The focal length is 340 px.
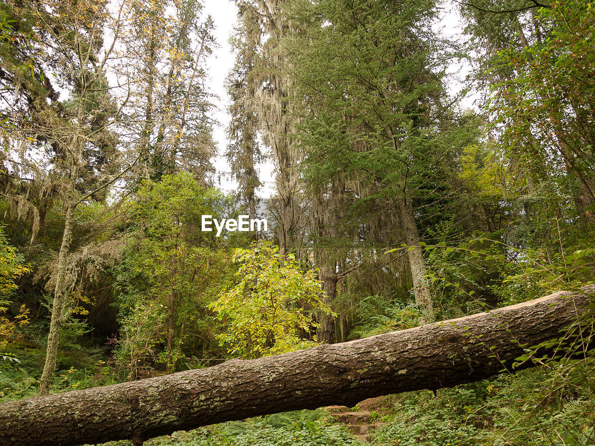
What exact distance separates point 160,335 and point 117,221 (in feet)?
13.4

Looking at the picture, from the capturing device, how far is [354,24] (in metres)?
8.78

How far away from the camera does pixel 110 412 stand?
2.75 meters

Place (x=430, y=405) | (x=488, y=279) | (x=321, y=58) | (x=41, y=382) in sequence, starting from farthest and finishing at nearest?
(x=488, y=279) > (x=321, y=58) > (x=41, y=382) > (x=430, y=405)

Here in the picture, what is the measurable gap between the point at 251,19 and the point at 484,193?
10.6 metres

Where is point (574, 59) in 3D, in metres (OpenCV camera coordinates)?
(3.12, -1.84, 3.90)

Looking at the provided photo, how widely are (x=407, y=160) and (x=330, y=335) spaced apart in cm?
538

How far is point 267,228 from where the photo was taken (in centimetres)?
1437

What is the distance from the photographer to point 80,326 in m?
10.7

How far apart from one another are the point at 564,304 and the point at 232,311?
472 centimetres

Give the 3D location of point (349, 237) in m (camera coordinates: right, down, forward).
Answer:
(1.46, 0.41, 9.57)

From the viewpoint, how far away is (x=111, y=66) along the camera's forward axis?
7.30m

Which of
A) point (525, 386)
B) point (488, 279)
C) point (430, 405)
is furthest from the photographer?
point (488, 279)

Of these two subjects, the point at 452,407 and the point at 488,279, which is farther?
the point at 488,279

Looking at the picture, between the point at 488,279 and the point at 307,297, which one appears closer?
the point at 307,297

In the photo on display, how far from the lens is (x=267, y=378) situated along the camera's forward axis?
2.71 metres

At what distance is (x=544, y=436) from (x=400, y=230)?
24.0 feet

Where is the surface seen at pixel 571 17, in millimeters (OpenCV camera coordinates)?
(3118, -2347, 3942)

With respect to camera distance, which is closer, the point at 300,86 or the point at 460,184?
the point at 300,86

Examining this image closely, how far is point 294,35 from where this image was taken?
10.3 m

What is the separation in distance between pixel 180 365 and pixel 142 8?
996cm

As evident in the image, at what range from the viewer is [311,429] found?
4.31 meters

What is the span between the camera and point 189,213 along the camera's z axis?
35.7ft
